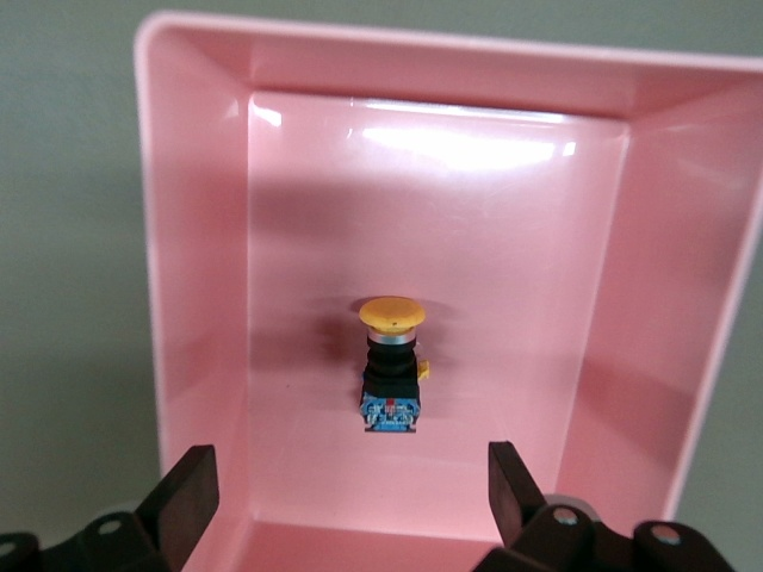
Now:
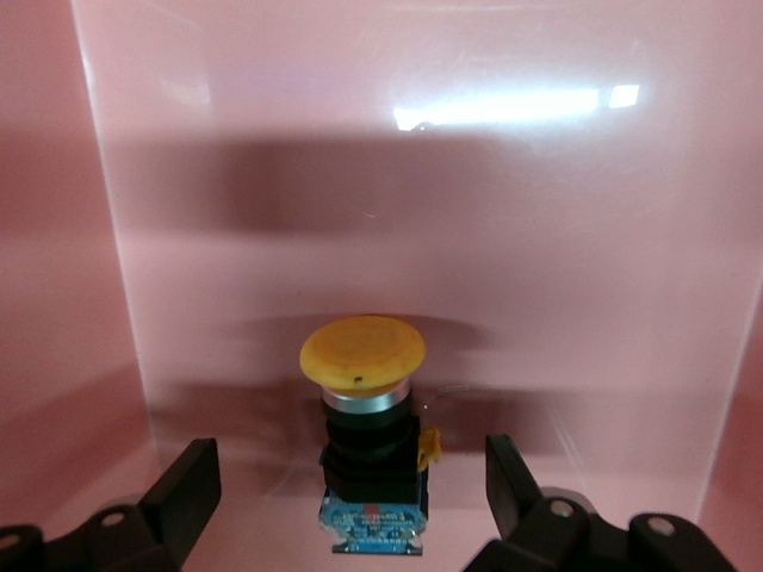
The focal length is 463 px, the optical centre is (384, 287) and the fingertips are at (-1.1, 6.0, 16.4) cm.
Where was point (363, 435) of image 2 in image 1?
[391, 357]
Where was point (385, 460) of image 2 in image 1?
[401, 373]
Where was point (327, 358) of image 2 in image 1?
[376, 313]
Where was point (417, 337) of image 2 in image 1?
[421, 308]
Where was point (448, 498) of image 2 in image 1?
[430, 410]
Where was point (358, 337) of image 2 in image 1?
[390, 305]
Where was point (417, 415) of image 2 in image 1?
[415, 355]
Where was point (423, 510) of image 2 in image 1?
[418, 404]
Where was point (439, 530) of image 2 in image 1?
[423, 430]
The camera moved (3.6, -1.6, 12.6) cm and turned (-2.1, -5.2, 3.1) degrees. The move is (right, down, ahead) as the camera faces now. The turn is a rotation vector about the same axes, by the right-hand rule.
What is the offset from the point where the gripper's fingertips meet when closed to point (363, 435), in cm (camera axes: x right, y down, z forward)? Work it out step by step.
Same point in image 1: (391, 357)
Lens distortion: small
Corrected for the turn = (391, 357) rotated by (2.1, 5.2, -3.1) degrees = (436, 338)
Parallax in y = 338 − 435 = -97 px
Pixels from centre = 338 − 287 = 51 px
Depth = (focal length × move down − pixels from centre × move ahead) ÷ parallax = (463 × (-1.6) − 51 × 12.6) ÷ (-97) = (-740.8 − 642.6) ÷ (-97) = -1383.4 ÷ (-97) = 14.3 cm
Right of the camera = (x − centre x) × depth ÷ focal length = (363 − 384) × 14.3 ÷ 463 = -0.6 cm
Down from the camera = (y − centre y) × depth ÷ focal length = (435 − 287) × 14.3 ÷ 463 = 4.6 cm
Offset = (right, down, depth) − fingertips = (-0.6, 4.6, 14.3) − (-1.1, 6.0, 16.4) = (0.5, -1.4, -2.1) cm
Between the fingers? maybe
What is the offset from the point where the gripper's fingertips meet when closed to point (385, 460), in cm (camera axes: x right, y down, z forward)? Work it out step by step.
Same point in image 1: (401, 373)
Lens distortion: small
Corrected for the turn = (401, 373) rotated by (2.1, 5.2, -3.1) degrees = (447, 354)
Parallax in y = 354 − 460 = -106 px
Pixels from centre = 354 − 287 = 67 px
Depth = (focal length × move down − pixels from centre × move ahead) ÷ parallax = (463 × (-1.6) − 67 × 12.6) ÷ (-106) = (-740.8 − 844.2) ÷ (-106) = -1585 ÷ (-106) = 15.0 cm
Right of the camera = (x − centre x) × depth ÷ focal length = (385 − 384) × 15.0 ÷ 463 = 0.0 cm
Down from the camera = (y − centre y) × depth ÷ focal length = (460 − 287) × 15.0 ÷ 463 = 5.6 cm
Offset = (right, down, depth) − fingertips = (0.0, 5.6, 15.0) − (-1.1, 6.0, 16.4) = (1.1, -0.4, -1.4) cm
Between the fingers? yes
